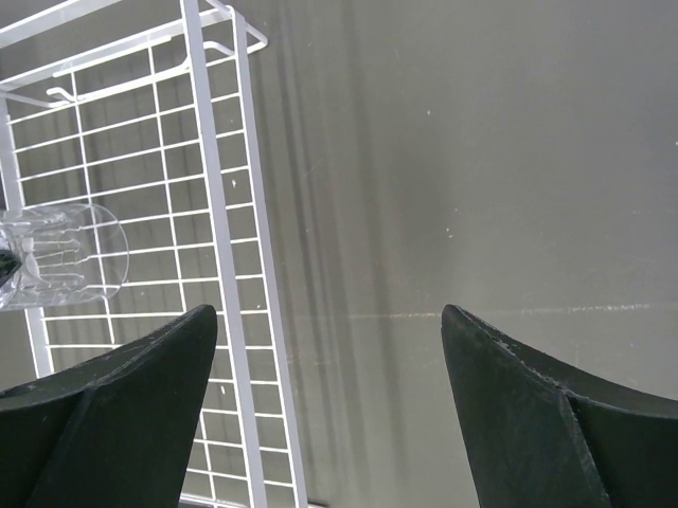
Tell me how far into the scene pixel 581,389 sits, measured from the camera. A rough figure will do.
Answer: 8 cm
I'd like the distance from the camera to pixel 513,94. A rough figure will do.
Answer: 27 cm
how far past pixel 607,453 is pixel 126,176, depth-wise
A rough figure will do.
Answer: 33 cm
